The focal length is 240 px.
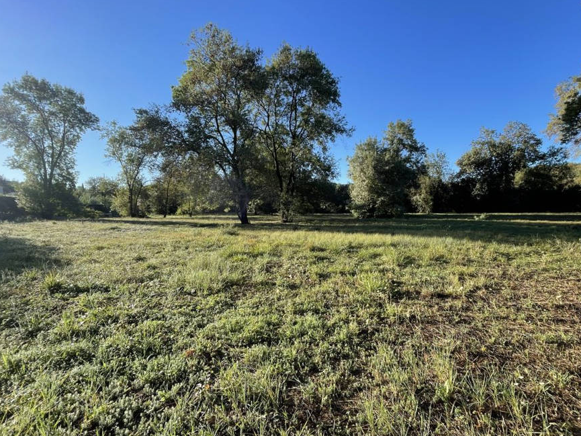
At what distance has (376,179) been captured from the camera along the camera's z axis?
79.3 ft

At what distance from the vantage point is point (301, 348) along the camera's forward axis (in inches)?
110

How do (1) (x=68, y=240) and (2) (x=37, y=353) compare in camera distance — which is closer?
(2) (x=37, y=353)

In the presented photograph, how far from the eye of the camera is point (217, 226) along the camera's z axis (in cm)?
1769

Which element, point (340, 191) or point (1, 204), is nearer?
point (1, 204)

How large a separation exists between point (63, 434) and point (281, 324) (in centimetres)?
219

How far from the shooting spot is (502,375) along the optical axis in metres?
2.13

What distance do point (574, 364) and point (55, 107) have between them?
144 feet

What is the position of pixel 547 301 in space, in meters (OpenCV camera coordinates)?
(4.43, 1.44, 3.55)

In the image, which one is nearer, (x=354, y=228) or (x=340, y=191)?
(x=354, y=228)

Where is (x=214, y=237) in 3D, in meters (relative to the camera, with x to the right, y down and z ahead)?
(-3.33, 0.94, 11.26)

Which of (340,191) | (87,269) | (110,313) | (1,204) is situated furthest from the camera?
(340,191)

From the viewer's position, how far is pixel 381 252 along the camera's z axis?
24.2ft

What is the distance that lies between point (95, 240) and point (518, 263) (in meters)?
15.8

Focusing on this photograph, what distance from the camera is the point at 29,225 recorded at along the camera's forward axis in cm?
1874

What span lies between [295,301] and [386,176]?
79.5 ft

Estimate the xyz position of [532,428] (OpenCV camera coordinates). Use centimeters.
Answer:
(193, 167, 161)

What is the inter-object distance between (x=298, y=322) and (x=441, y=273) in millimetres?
4015

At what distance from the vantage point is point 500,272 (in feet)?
16.9

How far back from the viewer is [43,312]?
4.08 m

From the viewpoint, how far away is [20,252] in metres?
8.42

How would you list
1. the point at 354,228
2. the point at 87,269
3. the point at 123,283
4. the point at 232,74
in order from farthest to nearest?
the point at 232,74 → the point at 354,228 → the point at 87,269 → the point at 123,283

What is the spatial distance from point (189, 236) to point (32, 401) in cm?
1004
